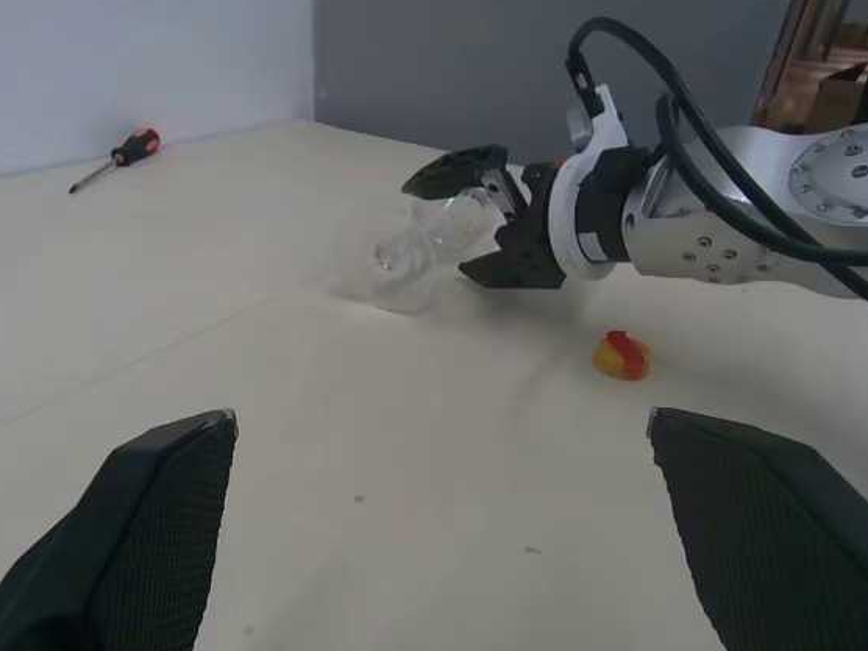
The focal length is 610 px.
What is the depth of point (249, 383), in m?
0.322
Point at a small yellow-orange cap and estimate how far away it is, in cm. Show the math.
Pixel: (620, 355)
Edges: (600, 343), (647, 374)
Size in pixels = √((647 - 600)² + (374 - 343)²) = 56 px
Physical size ≈ 3.0 cm
Depth = focal length × physical size / size in pixels = 610 × 3.0 / 56 = 32.7 cm
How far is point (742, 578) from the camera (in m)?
0.077
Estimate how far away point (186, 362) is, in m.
0.336
